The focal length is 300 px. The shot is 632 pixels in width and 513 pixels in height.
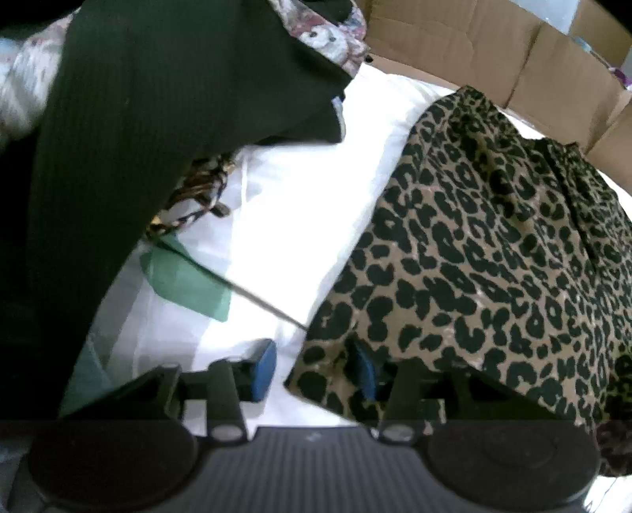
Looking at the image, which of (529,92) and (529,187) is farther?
(529,92)

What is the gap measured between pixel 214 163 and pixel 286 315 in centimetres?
12.2

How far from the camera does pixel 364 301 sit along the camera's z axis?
0.605 feet

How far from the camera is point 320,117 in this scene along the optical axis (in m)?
0.216

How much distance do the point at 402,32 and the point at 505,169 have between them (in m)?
0.375

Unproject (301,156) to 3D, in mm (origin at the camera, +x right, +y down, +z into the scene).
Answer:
(-11, -104, 240)

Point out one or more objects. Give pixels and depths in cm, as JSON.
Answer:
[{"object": "skirt", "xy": [493, 257], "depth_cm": 20.8}]

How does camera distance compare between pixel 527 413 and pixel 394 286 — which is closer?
pixel 527 413

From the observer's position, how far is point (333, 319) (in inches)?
6.90

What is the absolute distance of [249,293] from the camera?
0.185 metres

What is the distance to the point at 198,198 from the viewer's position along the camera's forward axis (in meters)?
0.190

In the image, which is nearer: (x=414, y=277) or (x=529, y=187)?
(x=414, y=277)

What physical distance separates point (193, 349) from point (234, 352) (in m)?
0.026

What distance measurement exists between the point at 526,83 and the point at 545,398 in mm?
538

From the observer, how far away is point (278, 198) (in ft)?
0.722

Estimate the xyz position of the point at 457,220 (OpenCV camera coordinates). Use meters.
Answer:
(0.121, -0.046, 0.221)

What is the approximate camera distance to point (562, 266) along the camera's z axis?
21.1cm

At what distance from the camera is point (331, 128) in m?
0.227
